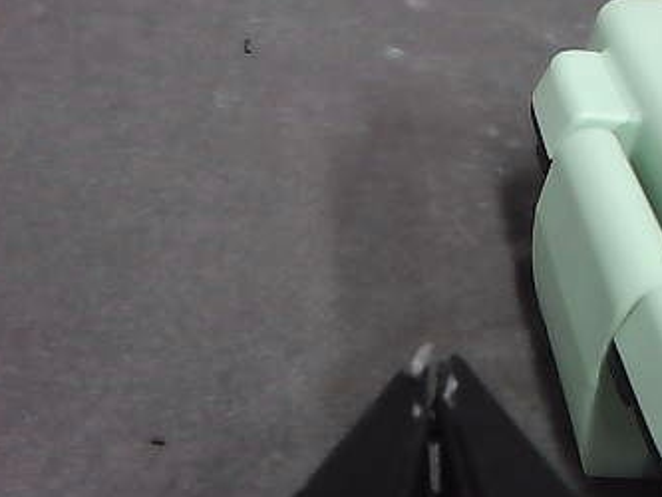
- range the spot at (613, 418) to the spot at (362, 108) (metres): 0.21
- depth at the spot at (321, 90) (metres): 0.42
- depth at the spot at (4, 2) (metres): 0.46
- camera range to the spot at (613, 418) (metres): 0.24
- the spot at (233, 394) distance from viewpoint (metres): 0.28
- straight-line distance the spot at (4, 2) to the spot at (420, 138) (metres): 0.22
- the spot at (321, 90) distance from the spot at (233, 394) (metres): 0.19
